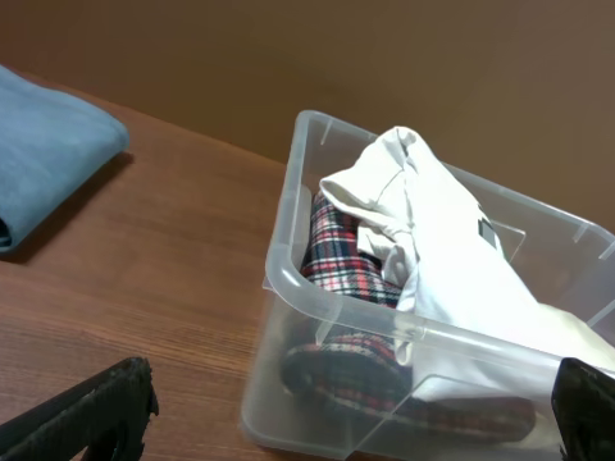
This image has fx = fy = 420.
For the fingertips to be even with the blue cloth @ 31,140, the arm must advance 26.2 cm.
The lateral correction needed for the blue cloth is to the left.
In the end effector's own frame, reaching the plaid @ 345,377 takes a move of 0.5 cm left, 9.0 cm down and 8.9 cm forward.
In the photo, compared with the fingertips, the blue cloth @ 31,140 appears higher.
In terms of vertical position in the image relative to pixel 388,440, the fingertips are further up.
